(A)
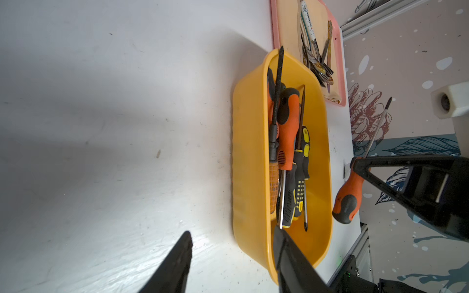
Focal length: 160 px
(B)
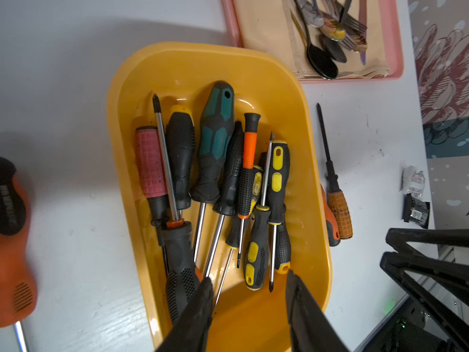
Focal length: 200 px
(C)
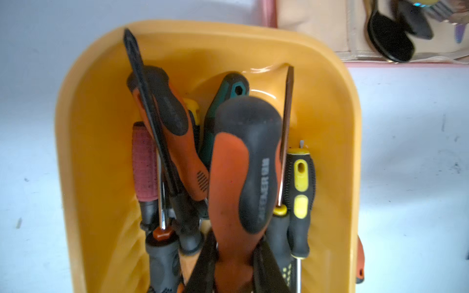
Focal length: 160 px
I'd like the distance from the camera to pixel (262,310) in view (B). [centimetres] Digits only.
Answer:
21.0
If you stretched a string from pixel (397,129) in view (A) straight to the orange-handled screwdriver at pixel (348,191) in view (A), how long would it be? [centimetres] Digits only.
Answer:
58.9
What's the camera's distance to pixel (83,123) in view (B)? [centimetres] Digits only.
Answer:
16.8
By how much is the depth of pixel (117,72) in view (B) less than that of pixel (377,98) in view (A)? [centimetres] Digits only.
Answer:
49.3
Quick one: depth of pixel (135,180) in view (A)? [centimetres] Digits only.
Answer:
13.9
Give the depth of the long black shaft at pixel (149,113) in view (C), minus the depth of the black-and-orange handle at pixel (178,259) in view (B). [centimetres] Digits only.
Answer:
-8.0
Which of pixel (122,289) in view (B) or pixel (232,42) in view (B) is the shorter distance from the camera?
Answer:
pixel (122,289) in view (B)
